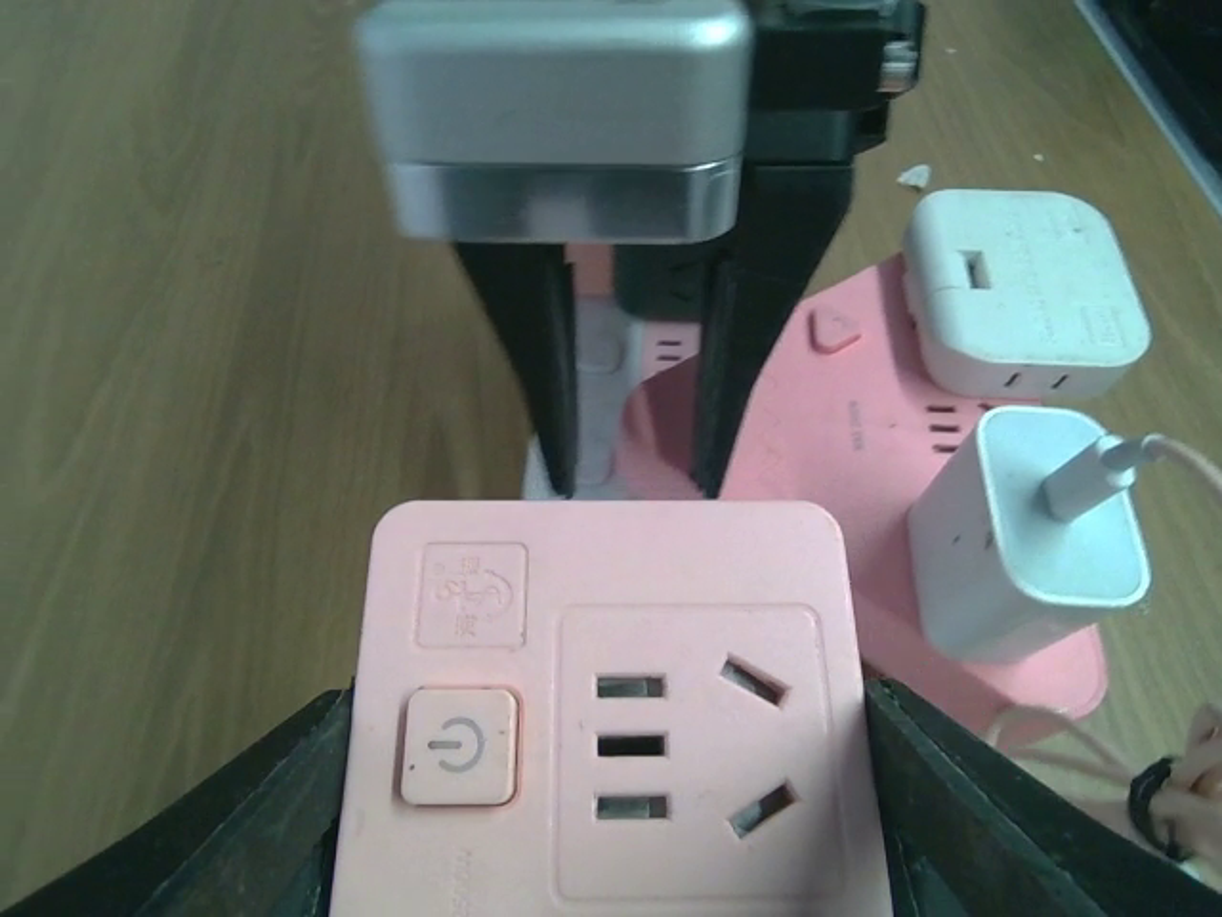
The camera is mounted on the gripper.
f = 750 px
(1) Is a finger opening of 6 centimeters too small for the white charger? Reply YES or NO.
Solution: NO.
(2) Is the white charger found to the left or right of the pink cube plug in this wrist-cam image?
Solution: Right.
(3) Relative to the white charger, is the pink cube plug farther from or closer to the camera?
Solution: Closer.
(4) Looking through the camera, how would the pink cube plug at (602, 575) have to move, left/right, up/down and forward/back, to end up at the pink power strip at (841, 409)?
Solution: Right: 6.4 centimeters; up: 2.9 centimeters; forward: 11.3 centimeters.
